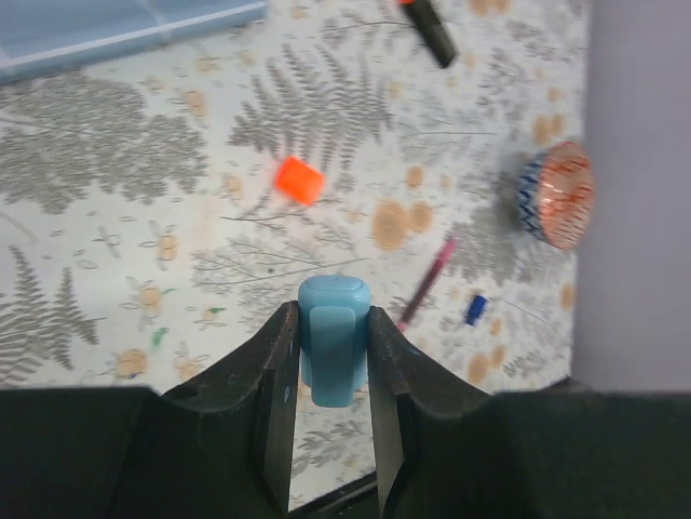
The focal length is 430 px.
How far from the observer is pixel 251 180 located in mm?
305

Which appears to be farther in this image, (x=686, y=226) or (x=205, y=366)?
(x=686, y=226)

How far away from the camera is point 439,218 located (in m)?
0.429

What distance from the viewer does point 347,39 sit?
1.126 feet

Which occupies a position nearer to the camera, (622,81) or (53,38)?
(53,38)

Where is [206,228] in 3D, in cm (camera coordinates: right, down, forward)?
(-8.9, -2.4, 29.0)

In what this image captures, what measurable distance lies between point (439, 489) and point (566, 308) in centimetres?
64.0

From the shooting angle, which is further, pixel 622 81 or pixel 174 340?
pixel 622 81

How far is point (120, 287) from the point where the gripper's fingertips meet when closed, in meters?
0.174

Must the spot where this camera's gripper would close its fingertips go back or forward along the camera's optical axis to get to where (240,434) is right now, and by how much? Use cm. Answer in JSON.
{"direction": "back", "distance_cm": 9.3}

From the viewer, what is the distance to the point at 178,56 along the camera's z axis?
269mm

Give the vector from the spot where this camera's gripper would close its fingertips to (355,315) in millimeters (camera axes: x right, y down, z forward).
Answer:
(7, -1, -12)

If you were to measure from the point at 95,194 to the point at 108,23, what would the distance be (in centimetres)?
9.4

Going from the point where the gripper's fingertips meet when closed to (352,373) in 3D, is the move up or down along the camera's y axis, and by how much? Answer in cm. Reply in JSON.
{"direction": "down", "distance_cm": 2.0}

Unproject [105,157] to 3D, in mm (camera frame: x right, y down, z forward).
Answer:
(-138, -63, 250)

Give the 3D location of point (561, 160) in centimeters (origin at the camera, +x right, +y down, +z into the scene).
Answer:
(26.3, -12.0, 49.1)

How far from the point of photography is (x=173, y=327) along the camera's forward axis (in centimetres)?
28.2

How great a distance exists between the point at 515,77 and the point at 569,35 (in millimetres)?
144

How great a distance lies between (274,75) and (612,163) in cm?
53.2

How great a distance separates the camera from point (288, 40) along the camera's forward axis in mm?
313

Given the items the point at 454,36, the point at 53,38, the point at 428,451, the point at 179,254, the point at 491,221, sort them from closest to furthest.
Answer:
the point at 428,451 < the point at 53,38 < the point at 179,254 < the point at 454,36 < the point at 491,221

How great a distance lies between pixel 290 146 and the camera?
1.055 feet

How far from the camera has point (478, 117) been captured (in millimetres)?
451

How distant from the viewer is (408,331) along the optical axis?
0.416 metres

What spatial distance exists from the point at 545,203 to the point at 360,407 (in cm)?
33.8

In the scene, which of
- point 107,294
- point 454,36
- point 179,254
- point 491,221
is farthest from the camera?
point 491,221

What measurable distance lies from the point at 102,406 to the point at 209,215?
0.884 ft
